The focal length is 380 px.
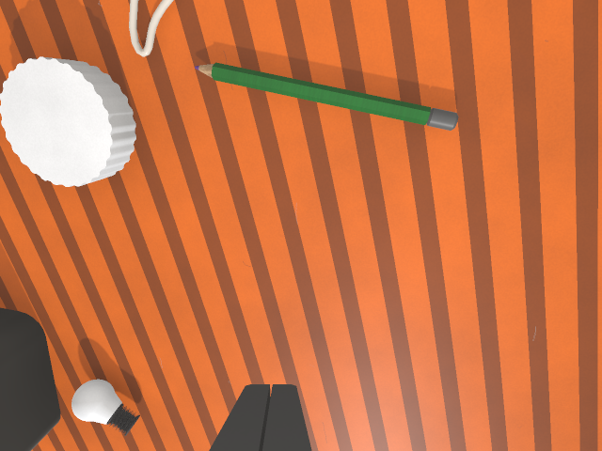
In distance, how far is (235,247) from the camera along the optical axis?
19.3 centimetres

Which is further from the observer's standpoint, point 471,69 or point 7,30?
point 7,30

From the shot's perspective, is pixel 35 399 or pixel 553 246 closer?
pixel 553 246

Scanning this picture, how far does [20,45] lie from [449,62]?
0.20 metres

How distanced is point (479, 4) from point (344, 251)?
0.11 m

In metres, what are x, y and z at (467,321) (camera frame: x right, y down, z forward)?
(0.081, 0.047, 0.184)

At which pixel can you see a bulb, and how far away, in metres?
(102,406), 0.226 metres

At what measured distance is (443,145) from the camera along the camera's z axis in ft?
0.52

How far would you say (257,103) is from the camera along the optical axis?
16.7 centimetres

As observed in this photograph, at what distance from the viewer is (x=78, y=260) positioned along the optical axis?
215mm

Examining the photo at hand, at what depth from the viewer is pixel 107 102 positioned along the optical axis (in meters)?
0.17

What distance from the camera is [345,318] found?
0.20 meters

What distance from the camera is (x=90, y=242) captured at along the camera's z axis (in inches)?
8.23

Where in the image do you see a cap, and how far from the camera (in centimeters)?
[67, 120], 16.7 centimeters

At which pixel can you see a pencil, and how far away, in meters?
(331, 96), 0.154 meters

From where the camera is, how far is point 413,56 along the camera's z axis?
15.0 cm

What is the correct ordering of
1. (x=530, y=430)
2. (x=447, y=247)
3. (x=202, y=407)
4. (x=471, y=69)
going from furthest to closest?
(x=202, y=407)
(x=530, y=430)
(x=447, y=247)
(x=471, y=69)

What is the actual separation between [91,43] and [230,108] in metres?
0.07

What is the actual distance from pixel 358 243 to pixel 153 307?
12.4 centimetres

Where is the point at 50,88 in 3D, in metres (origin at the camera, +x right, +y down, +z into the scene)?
(-0.109, -0.060, 0.164)
